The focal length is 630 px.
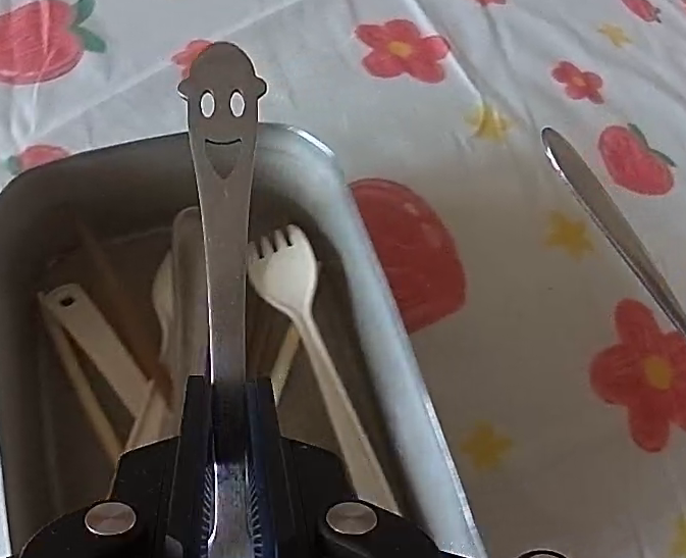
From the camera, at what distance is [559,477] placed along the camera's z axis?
0.225 meters

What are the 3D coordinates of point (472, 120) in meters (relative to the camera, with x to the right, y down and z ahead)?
(0.068, -0.080, 0.313)

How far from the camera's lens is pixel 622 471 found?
23.0 centimetres

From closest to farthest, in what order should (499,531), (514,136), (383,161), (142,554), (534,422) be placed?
(142,554) → (499,531) → (534,422) → (383,161) → (514,136)

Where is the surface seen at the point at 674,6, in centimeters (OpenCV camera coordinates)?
(27.9, -21.0, 42.5)

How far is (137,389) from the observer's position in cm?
19.1

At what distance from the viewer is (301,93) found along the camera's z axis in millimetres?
305

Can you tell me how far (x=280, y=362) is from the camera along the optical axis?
0.737 feet

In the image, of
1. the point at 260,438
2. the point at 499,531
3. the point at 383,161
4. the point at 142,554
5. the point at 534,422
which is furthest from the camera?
the point at 383,161

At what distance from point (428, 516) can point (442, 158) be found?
0.171 metres

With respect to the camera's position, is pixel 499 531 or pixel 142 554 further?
pixel 499 531

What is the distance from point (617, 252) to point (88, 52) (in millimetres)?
291

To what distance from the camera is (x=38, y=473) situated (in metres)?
0.182

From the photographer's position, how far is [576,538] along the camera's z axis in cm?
21.4

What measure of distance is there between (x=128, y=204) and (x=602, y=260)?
0.699ft

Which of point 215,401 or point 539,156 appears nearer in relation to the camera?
point 215,401

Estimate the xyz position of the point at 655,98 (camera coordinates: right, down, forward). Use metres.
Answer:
(0.204, -0.108, 0.353)

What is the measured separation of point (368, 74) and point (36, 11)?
20.1 centimetres

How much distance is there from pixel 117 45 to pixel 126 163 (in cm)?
13.7

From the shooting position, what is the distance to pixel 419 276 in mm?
260

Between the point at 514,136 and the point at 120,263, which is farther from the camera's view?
the point at 514,136

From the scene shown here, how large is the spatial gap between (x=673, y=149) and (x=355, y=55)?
19.6cm

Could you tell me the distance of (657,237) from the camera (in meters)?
0.294
